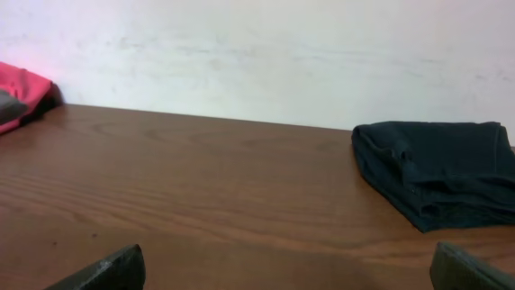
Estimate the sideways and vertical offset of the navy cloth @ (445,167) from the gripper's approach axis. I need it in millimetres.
236 mm right; 119 mm down
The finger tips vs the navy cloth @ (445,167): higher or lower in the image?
lower
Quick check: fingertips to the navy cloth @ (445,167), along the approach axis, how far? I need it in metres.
around 0.321 m
